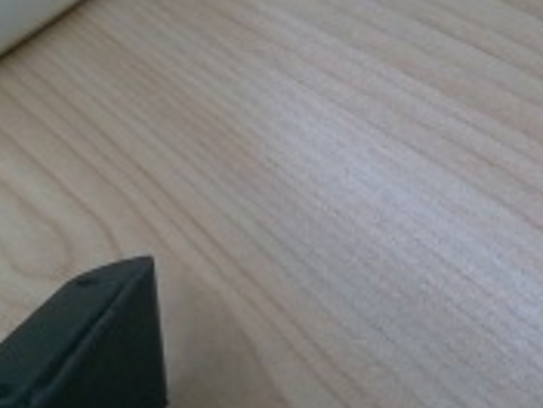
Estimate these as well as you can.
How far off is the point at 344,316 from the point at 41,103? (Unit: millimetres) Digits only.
76
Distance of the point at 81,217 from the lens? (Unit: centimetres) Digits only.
12.6
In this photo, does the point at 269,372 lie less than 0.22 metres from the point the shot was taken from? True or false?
True.
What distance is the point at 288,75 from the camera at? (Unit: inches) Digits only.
5.5
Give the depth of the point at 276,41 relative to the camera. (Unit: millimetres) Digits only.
145
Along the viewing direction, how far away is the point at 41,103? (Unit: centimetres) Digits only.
14.2
